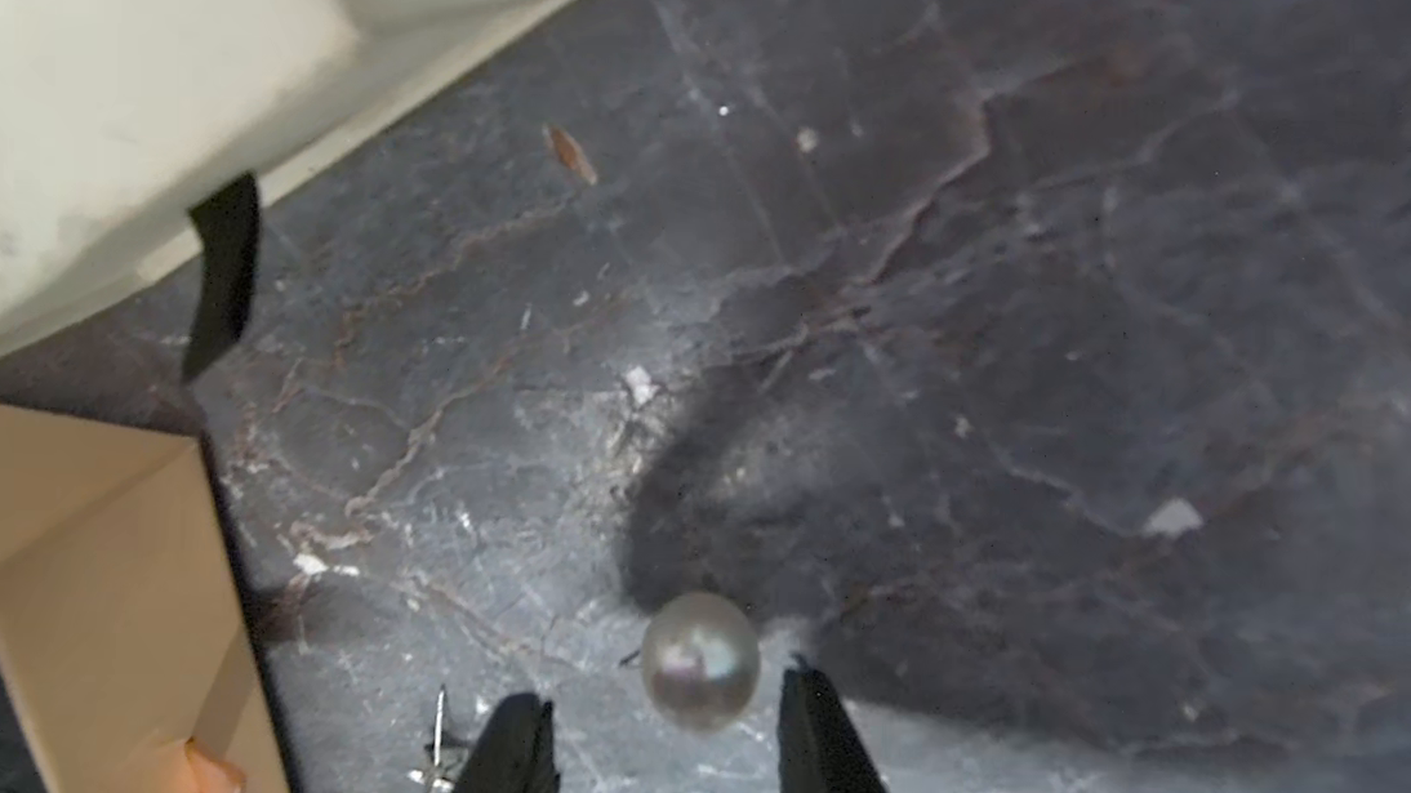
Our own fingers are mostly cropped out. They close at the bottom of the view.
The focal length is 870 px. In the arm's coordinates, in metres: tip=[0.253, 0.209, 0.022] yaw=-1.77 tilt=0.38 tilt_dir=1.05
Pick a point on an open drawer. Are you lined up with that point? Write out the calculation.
Open drawer: pixel (106, 538)
Where the gripper would land: (673, 733)
Gap right in the image ≈ -0.073 m
Gap up in the image ≈ 0.013 m
Image right, in the arm's axes = (cos(yaw), sin(yaw)) = (cos(-1.77), sin(-1.77)) = (-0.198, -0.980)
Image up, in the arm's axes = (-sin(yaw), cos(yaw)) = (0.980, -0.198)
Move = gap right × image right + gap up × image up = -0.073 × (-0.198, -0.980) + 0.013 × (0.980, -0.198) = (0.027, 0.069) m
New position = tip + move = (0.253, 0.209) + (0.027, 0.069) = (0.280, 0.278) m
Distance to move = √(0.027² + 0.069²) = 0.074 m
Lined up (within 0.02 m)? 0.074 ≥ 0.02, so no
